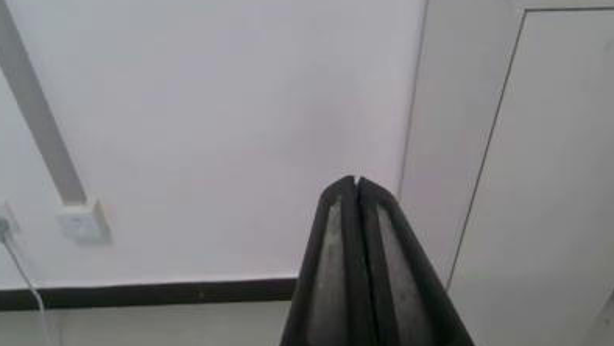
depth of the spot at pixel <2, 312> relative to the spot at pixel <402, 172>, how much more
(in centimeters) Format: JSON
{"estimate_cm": 12.4}

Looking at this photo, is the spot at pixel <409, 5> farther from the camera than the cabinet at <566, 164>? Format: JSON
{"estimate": true}

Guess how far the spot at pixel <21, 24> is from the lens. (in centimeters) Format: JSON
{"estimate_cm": 55.3}

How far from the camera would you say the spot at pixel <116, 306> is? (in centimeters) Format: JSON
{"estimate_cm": 83.0}

